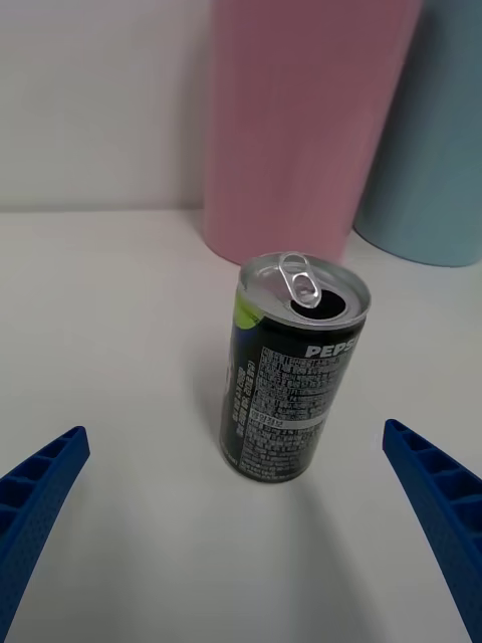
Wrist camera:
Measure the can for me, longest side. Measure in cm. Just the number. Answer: 11.1
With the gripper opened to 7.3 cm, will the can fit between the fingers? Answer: Yes
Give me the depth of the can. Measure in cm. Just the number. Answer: 13.9
